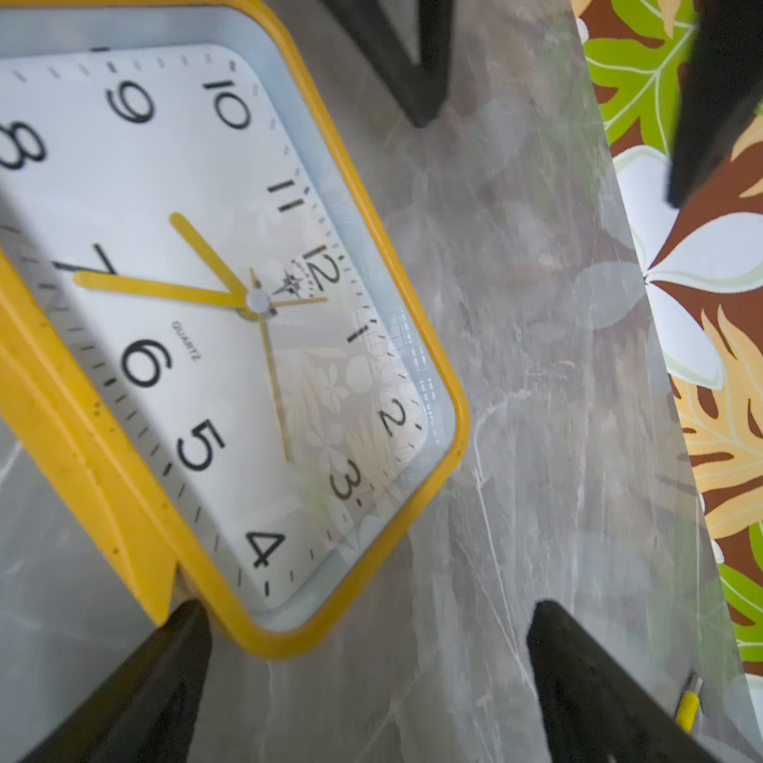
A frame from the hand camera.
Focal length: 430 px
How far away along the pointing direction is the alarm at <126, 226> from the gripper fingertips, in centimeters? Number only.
5.4

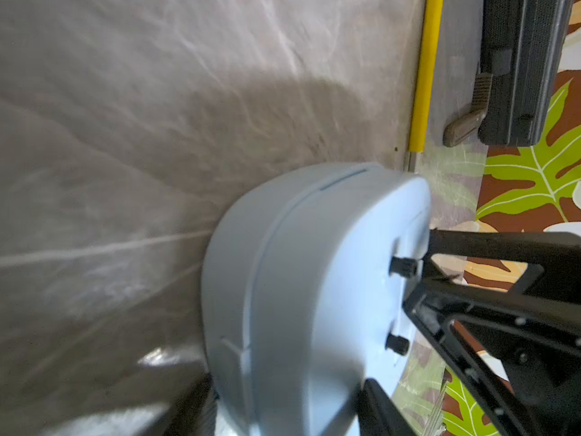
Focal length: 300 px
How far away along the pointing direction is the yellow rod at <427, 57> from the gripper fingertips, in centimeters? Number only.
14.5

